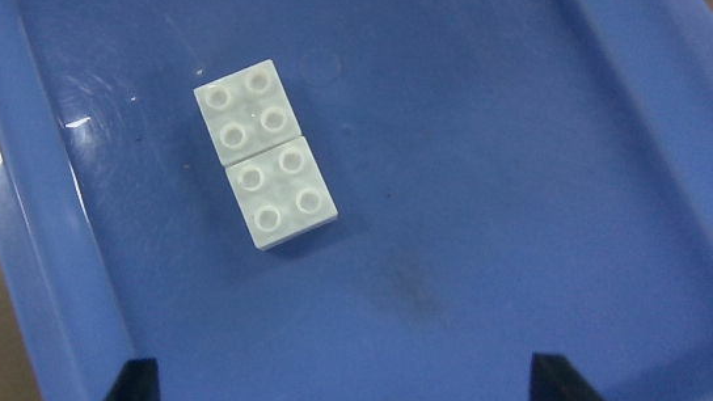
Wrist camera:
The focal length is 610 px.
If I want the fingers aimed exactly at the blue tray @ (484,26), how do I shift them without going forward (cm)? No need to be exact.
7 cm right and 10 cm up

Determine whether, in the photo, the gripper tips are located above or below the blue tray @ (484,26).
below

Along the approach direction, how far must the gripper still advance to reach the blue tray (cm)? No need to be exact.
10 cm

